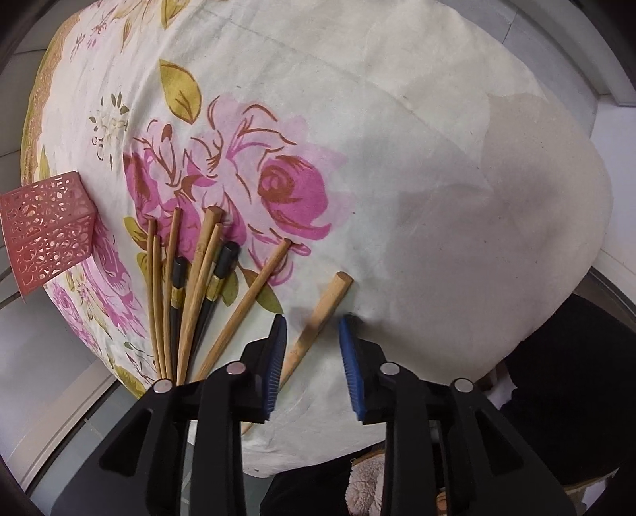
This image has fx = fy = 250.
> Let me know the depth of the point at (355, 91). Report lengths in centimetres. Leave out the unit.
7.8
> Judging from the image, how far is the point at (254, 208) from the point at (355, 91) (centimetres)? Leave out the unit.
7.0
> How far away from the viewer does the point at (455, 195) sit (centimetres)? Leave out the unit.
8.4
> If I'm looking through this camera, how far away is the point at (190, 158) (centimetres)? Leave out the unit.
10.9
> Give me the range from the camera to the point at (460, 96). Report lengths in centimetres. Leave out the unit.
6.6
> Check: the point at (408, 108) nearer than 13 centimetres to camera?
Yes
